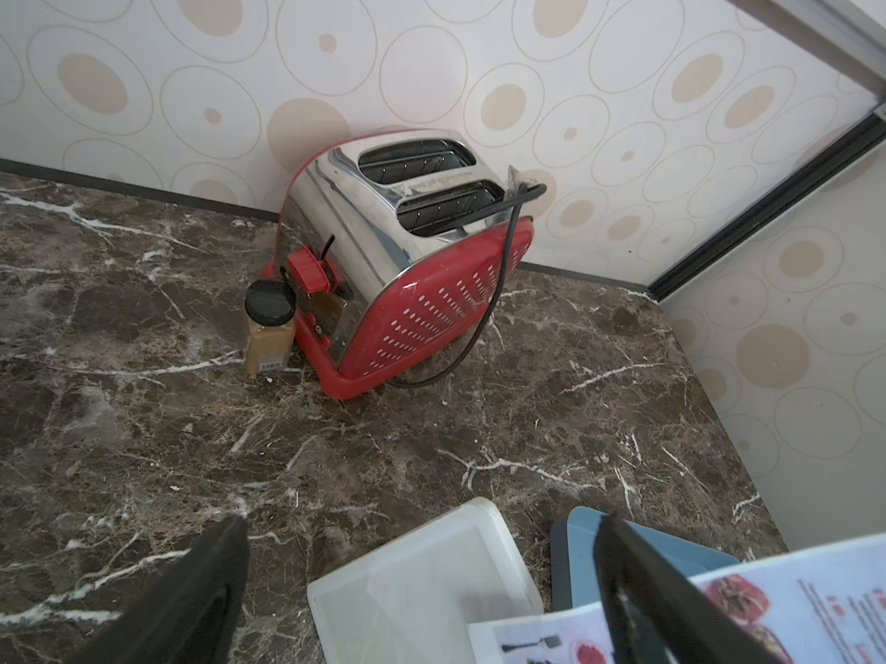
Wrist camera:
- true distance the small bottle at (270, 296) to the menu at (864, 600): 15 inches
